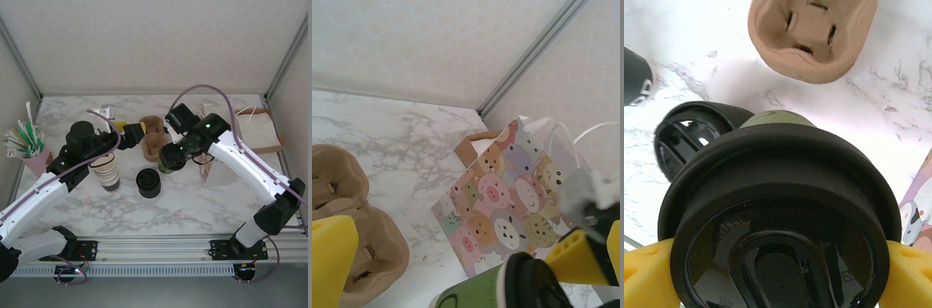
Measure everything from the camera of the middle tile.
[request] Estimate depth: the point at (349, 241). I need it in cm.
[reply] 9.4 centimeters
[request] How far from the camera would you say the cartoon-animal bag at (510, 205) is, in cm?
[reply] 36.7 centimeters
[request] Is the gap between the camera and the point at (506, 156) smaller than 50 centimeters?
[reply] yes
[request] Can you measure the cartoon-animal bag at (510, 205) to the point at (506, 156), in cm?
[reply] 7.2 centimeters
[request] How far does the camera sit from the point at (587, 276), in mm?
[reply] 229 millimeters
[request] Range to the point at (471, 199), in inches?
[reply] 16.7 inches
